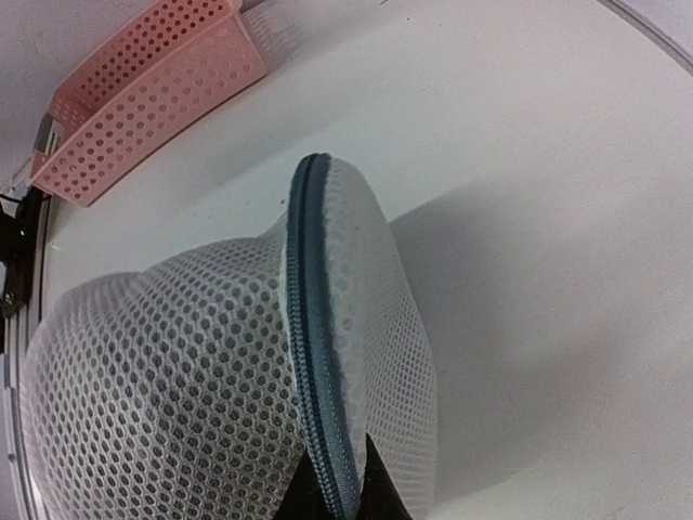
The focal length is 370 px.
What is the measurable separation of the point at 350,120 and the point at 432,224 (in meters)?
0.114

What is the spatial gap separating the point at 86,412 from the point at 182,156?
30.5 cm

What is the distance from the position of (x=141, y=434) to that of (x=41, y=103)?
58.7 cm

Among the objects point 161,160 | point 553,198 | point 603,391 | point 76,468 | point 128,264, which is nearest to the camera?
point 76,468

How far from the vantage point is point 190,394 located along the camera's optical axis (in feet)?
0.277

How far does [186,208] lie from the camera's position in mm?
305

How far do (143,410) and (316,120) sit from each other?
0.263m

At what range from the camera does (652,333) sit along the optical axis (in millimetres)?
158

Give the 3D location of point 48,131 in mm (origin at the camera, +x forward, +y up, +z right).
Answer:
(348, 162, -366)

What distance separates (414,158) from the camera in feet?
0.814

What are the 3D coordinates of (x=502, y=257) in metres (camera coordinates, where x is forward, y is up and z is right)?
(0.205, 0.002, 0.096)

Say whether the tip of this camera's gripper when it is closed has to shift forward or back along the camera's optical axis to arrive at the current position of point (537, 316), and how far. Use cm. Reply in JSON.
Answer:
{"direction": "forward", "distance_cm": 9.3}

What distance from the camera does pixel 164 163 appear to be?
34.3cm

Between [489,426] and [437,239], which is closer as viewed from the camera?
[489,426]

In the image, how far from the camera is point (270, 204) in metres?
0.274

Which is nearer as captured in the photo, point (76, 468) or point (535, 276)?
point (76, 468)

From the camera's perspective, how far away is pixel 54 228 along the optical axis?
1.279ft

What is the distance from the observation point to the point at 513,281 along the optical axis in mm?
198

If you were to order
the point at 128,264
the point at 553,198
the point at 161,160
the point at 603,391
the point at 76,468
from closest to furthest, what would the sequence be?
the point at 76,468 < the point at 603,391 < the point at 553,198 < the point at 128,264 < the point at 161,160

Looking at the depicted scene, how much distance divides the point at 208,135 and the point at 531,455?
364 millimetres

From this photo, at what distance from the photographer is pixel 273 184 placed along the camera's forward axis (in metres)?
0.280

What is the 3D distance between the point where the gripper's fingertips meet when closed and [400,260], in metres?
0.146

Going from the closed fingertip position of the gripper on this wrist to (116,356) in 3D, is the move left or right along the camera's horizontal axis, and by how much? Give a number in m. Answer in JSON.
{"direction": "left", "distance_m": 0.061}

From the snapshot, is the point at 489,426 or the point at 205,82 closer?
the point at 489,426

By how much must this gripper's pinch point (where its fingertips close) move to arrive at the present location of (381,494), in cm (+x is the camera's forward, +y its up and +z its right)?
(-3.1, 0.5, 0.8)

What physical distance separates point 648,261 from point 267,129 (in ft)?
1.002

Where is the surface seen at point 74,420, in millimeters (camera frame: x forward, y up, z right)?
(80, -45, -75)
